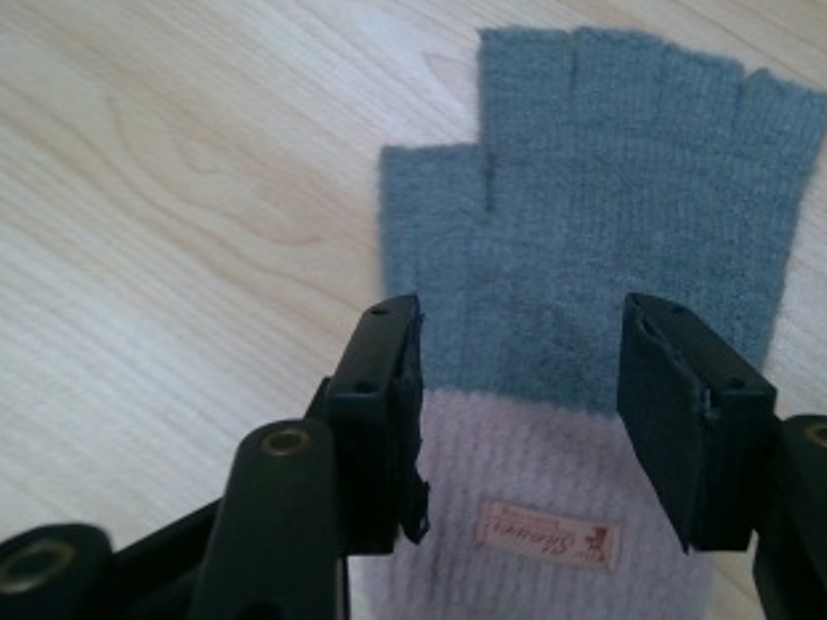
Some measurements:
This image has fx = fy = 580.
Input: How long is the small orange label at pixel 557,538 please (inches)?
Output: approximately 1.3 inches
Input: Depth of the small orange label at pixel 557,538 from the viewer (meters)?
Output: approximately 0.138 meters
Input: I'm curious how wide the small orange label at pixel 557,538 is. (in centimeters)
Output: approximately 1.1 centimeters
